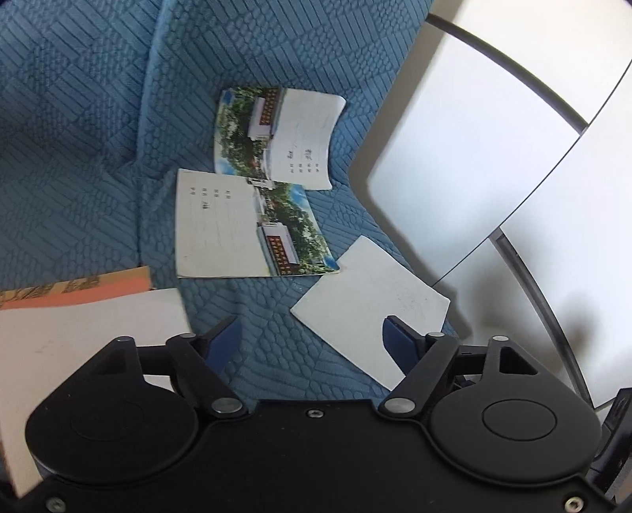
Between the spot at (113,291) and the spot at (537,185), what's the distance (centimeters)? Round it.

54

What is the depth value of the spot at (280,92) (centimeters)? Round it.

37

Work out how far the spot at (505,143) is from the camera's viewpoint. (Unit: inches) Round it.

15

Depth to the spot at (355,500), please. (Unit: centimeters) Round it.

4

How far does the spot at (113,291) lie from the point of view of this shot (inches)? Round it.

8

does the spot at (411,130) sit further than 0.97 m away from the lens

Nope

